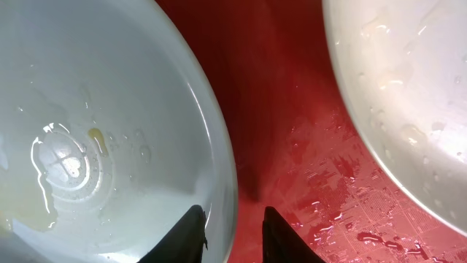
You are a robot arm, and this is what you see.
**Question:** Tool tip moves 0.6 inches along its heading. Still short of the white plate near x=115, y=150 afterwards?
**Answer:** Yes.

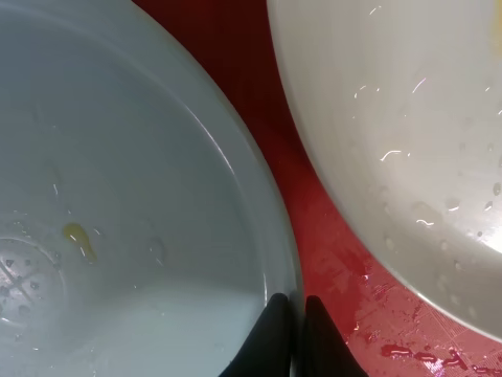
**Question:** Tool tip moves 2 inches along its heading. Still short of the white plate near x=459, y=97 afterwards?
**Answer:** No.

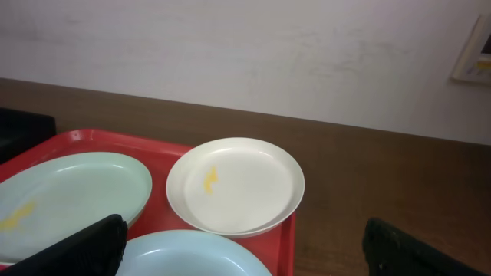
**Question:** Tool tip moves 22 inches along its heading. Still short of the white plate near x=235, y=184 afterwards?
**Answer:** No.

